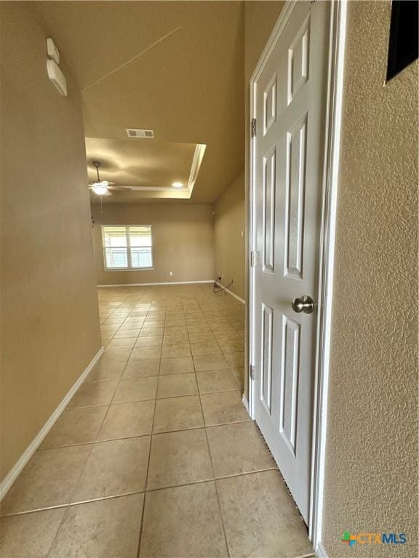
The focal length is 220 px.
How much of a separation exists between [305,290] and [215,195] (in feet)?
19.1

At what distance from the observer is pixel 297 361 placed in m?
0.92

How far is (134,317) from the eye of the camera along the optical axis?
393 centimetres

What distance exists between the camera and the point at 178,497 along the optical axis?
40.6 inches

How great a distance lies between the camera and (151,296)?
5.75 m

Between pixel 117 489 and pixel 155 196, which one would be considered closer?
pixel 117 489

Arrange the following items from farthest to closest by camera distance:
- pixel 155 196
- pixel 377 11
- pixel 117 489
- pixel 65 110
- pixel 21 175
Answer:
pixel 155 196 > pixel 65 110 > pixel 21 175 > pixel 117 489 > pixel 377 11

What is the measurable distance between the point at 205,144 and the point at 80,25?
6.59 ft

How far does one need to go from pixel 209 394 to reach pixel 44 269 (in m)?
1.50

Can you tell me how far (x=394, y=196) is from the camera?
0.50 metres

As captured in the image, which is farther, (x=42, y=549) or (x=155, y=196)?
(x=155, y=196)

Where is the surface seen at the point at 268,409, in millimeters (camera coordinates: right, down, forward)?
(332, 740, 1254)

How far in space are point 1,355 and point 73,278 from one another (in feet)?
2.88

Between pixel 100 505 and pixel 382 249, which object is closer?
pixel 382 249

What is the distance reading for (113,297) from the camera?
18.5ft

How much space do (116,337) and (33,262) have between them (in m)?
1.91

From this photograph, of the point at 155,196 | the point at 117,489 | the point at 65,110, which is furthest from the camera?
the point at 155,196

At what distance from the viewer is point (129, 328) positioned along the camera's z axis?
338 cm

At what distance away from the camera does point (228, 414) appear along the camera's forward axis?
155 centimetres

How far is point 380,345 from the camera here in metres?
0.55

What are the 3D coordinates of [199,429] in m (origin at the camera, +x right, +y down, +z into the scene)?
(-0.06, 0.97, 1.43)

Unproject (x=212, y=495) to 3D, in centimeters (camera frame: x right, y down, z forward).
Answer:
(1, 101, 104)

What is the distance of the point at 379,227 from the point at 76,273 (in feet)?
6.87
